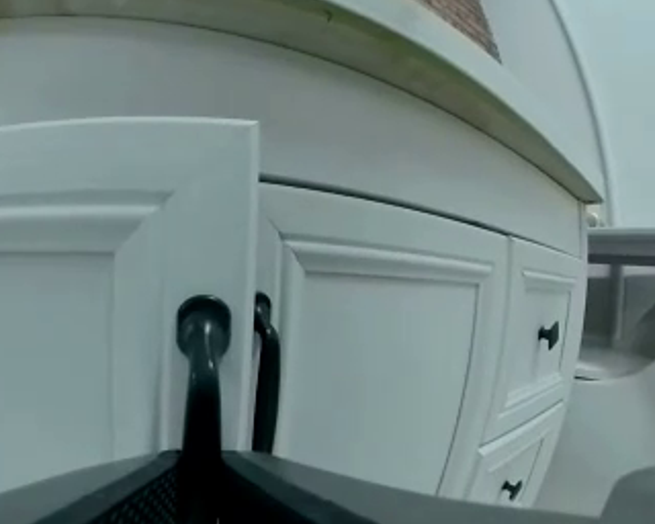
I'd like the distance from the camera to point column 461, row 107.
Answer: 0.272 m or so.
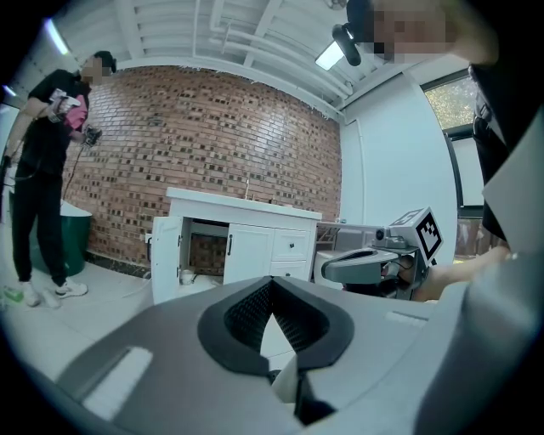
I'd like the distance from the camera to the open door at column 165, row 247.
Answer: 0.440 m or so.
